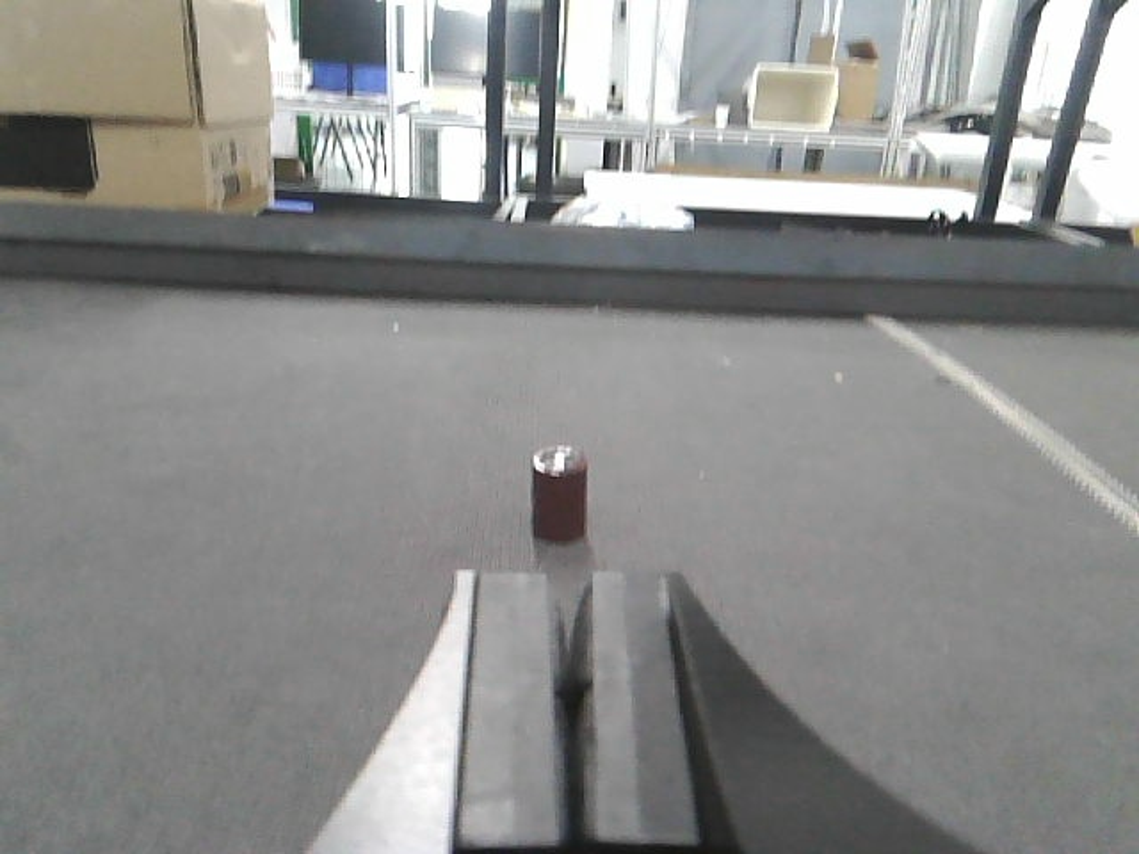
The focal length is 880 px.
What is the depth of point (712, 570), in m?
0.437
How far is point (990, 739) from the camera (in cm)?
33.5
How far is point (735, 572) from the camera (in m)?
0.437
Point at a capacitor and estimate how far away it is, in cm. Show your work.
Location: (561, 493)
Opposite edges: (558, 445), (558, 541)
Size in pixels = 541 − 445 = 96 px
Physical size ≈ 5.1 cm
Distance = focal length × physical size / size in pixels = 880 × 5.1 / 96 = 46.8 cm
